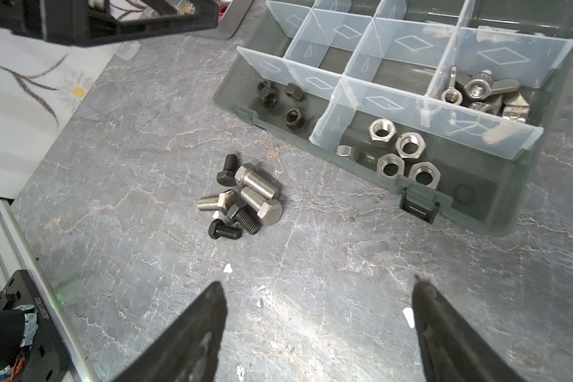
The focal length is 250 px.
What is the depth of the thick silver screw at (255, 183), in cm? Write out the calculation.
Physical size ~ 5.0 cm
Edges: (238, 167), (271, 199)
Apparent size = sqrt((271 - 238)**2 + (199 - 167)**2) = 46 px
Distance from the camera = focal length * physical size / apparent size = 250 * 5.0 / 46 = 27.2 cm
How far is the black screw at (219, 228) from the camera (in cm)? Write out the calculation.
Physical size ~ 3.5 cm
Edges: (208, 228), (240, 229)
Apparent size = sqrt((240 - 208)**2 + (229 - 228)**2) = 32 px
Distance from the camera = focal length * physical size / apparent size = 250 * 3.5 / 32 = 27.3 cm
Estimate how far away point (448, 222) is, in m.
0.208
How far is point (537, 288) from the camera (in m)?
0.174
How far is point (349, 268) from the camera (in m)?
0.223
